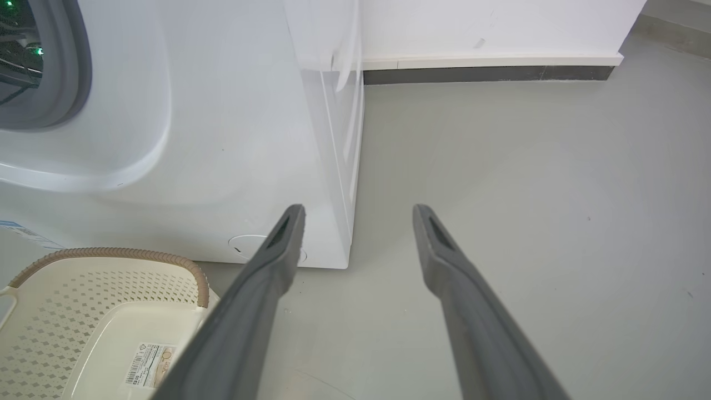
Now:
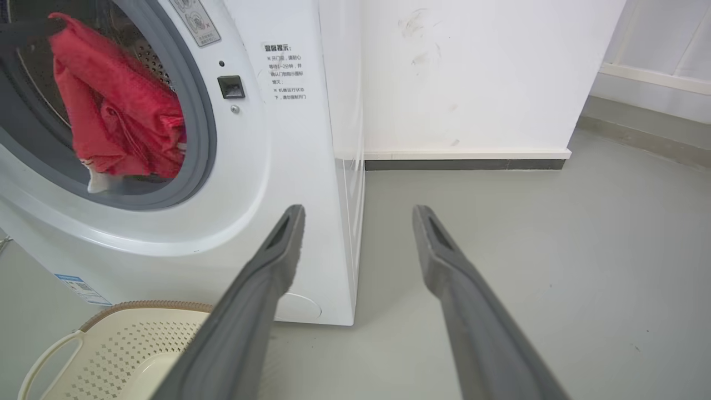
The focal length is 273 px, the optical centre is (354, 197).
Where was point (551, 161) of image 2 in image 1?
[596, 69]
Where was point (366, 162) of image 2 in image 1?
[365, 73]
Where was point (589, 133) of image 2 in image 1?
[640, 37]
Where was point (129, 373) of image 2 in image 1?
[92, 325]
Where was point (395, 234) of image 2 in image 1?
[400, 160]
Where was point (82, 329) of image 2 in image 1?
[12, 284]
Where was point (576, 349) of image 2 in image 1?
[617, 297]
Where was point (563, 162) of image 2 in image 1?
[610, 70]
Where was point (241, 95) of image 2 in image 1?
out of view
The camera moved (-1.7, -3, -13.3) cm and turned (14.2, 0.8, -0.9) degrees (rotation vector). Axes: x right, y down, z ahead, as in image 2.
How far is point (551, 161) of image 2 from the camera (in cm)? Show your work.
Match in image 1: (596, 69)
Lens distortion: too large to triangulate
Depth: about 91.1 cm
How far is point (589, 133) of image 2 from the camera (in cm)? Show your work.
Match in image 1: (640, 37)
Lens distortion: too large to triangulate
Depth: about 110.0 cm
